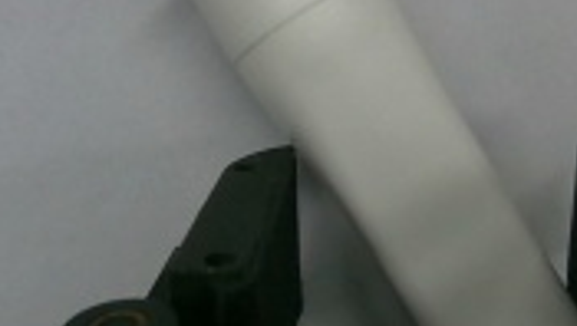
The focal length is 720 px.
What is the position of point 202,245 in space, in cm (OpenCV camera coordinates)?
(-0.8, 0.8, 7.1)

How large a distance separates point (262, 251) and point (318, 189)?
4.2 cm

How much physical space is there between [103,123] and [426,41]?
0.169 feet

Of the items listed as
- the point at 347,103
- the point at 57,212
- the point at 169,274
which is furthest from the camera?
the point at 57,212

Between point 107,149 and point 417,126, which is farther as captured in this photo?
point 107,149

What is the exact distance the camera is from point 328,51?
0.297ft

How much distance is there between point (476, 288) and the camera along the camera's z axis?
9.2cm

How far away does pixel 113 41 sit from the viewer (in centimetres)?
11.3

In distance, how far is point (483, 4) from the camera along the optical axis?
0.372 feet

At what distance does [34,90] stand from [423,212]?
0.06 meters

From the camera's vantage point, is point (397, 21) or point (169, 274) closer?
point (169, 274)

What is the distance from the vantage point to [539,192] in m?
0.11

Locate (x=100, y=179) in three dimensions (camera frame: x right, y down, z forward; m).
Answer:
(-0.028, 0.002, 0.112)

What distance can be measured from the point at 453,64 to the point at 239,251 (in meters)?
0.06

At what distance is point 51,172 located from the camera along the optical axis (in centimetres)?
11.2

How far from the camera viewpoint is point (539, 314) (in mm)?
92

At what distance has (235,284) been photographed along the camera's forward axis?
0.07 m
